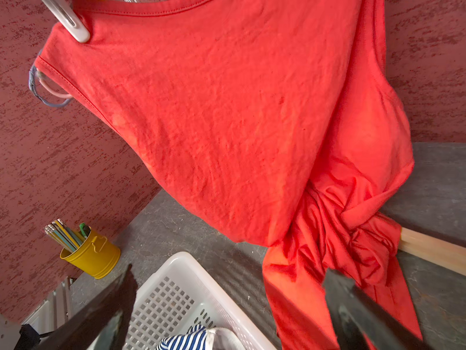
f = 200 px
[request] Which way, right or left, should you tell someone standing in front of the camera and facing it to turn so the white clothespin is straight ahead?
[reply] Right.
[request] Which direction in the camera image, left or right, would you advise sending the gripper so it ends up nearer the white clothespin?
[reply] Left.
